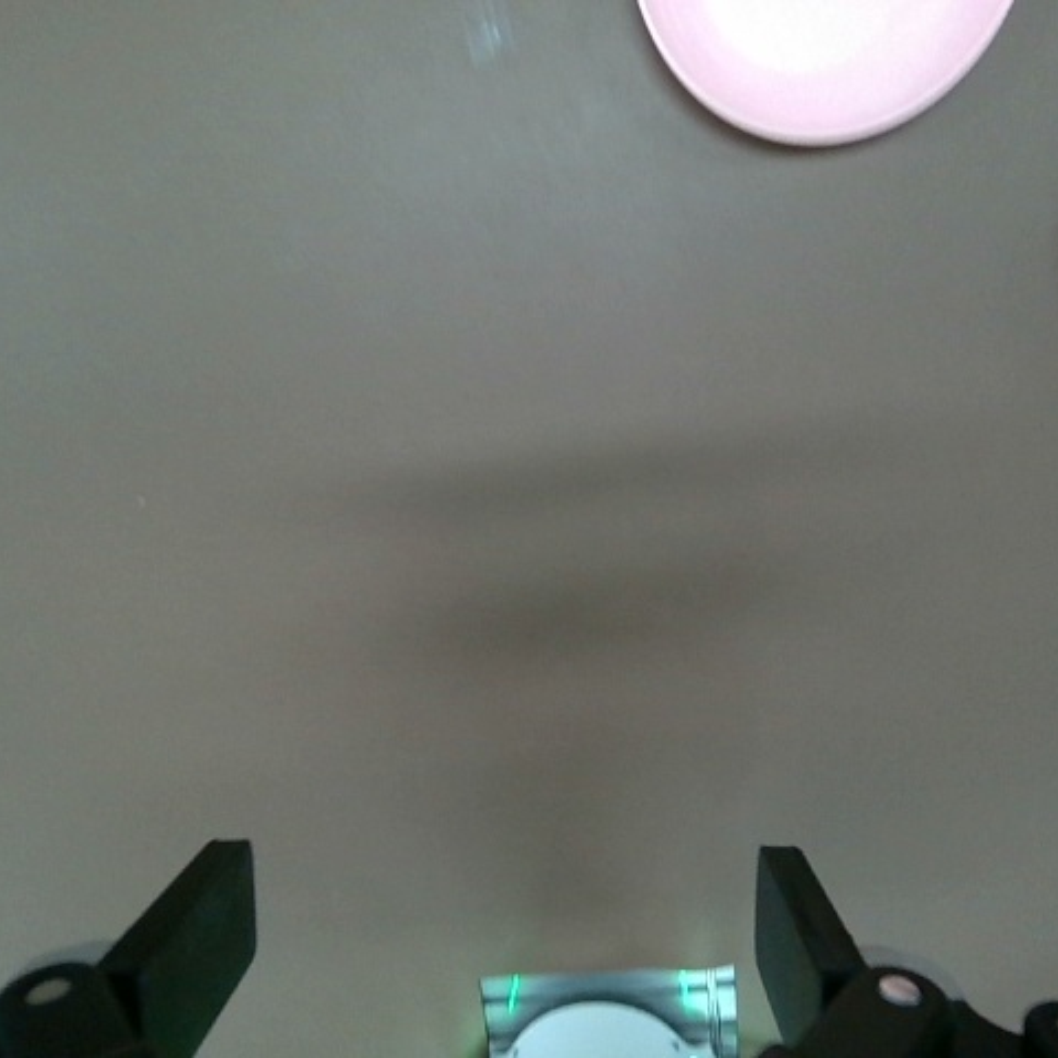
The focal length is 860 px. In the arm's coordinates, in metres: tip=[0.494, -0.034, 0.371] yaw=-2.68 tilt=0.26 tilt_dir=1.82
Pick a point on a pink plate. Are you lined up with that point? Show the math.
Pink plate: pixel (799, 71)
Where the gripper would land: (576, 435)
Gap right in the image ≈ 0.121 m
Gap up in the image ≈ 0.193 m
Image right, in the arm's axes = (cos(yaw), sin(yaw)) = (cos(-2.68), sin(-2.68)) = (-0.895, -0.445)
Image up, in the arm's axes = (-sin(yaw), cos(yaw)) = (0.445, -0.895)
Move = gap right × image right + gap up × image up = 0.121 × (-0.895, -0.445) + 0.193 × (0.445, -0.895) = (-0.022, -0.227) m
Target = tip + move = (0.494, -0.034) + (-0.022, -0.227) = (0.472, -0.261) m
Distance to move = √((-0.022)² + (-0.227)²) = 0.228 m
Lined up (within 0.02 m)? 0.228 ≥ 0.02, so no
